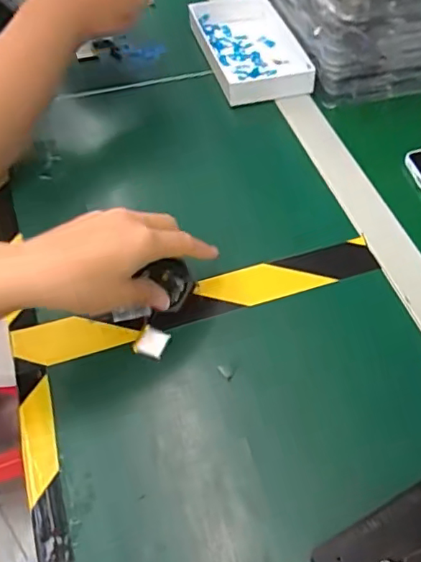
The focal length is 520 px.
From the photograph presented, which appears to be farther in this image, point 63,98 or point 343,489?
point 63,98

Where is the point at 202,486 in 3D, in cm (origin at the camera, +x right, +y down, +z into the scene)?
(-0.3, 13.6, 33.2)

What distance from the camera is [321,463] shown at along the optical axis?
332 mm

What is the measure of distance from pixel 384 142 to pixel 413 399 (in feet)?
1.352

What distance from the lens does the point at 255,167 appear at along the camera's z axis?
0.561 metres

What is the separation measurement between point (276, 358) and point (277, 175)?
0.748ft

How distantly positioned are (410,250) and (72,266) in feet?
0.900

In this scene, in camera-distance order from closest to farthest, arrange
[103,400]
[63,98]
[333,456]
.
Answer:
1. [333,456]
2. [103,400]
3. [63,98]

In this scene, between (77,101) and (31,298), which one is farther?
(77,101)

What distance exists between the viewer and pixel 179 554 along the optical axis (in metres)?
0.305

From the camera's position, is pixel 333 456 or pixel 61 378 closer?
pixel 333 456

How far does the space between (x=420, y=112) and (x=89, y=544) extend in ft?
1.959

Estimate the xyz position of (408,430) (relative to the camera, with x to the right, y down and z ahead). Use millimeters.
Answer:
(142, 108, 347)

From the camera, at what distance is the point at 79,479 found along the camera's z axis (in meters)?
0.343

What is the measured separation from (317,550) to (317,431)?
0.281ft

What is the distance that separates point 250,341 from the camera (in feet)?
1.316

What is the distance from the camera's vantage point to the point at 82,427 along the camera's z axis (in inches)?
14.40

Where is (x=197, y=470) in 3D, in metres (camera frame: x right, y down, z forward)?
(-0.007, 0.128, 0.339)

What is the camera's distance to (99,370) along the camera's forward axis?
0.399 metres

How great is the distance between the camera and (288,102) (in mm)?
604

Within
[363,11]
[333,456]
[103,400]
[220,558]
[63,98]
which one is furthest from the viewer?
[63,98]

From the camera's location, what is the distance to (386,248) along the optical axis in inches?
17.55

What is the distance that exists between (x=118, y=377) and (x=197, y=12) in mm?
495
